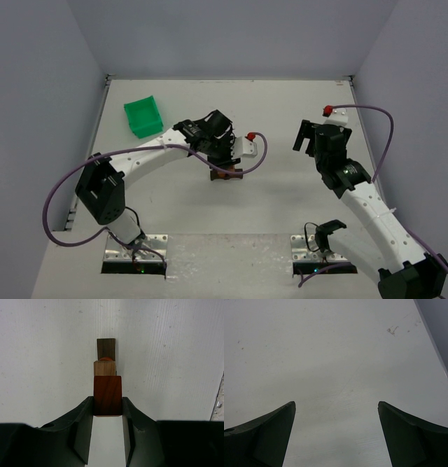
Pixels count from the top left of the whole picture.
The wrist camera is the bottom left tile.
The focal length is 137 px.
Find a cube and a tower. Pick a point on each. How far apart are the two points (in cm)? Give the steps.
Cube: at (107, 390), depth ≈ 15.1 cm
Tower: at (105, 365), depth ≈ 19.4 cm
Offset across the image ≈ 3.4 cm
Depth offset = 19.4 - 15.1 = 4.3 cm
Straight-line distance = sqrt(offset across the image^2 + depth offset^2) = sqrt(3.4^2 + 4.3^2) = 5.5 cm
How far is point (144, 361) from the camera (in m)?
0.262
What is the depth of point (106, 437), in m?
0.314
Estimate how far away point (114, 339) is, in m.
0.227
